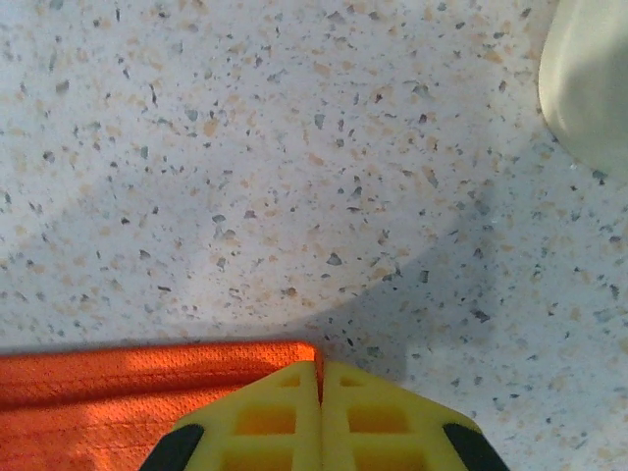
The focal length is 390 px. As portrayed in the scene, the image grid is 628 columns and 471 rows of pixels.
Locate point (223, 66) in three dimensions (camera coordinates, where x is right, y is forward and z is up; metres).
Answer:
(-0.023, 0.097, 0.044)

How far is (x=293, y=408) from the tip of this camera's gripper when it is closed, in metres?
0.024

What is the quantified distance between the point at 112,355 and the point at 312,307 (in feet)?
0.180

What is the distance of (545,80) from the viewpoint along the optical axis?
0.306ft

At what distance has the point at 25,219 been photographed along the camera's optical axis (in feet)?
0.333

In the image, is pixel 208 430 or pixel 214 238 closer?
pixel 208 430

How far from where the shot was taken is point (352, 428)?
0.070m

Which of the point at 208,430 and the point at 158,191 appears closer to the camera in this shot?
the point at 208,430

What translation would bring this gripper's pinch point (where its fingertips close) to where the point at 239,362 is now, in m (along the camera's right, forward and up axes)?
(-0.021, 0.008, 0.002)

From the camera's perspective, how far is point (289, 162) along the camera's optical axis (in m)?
0.098

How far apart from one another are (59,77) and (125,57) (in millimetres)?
18

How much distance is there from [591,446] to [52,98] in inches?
6.63

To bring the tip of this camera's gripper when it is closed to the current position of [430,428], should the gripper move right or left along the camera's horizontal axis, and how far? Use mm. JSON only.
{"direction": "right", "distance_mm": 17}

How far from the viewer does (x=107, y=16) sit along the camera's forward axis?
0.097 meters

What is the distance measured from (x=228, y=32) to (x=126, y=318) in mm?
79

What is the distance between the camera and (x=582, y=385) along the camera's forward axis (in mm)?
99

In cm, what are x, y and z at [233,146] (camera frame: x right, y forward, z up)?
(-2.1, 9.8, 2.4)

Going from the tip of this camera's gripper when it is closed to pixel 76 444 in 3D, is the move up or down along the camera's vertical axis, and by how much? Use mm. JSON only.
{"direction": "down", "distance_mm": 21}

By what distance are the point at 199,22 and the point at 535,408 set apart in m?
0.133

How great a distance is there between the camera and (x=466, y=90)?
9.6 cm

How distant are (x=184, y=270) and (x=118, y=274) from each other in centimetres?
1.8

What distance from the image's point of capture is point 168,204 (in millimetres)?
100

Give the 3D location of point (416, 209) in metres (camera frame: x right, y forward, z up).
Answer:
(0.026, 0.098, 0.008)

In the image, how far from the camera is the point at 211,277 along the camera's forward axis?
0.101m

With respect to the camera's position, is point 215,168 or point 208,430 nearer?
point 208,430
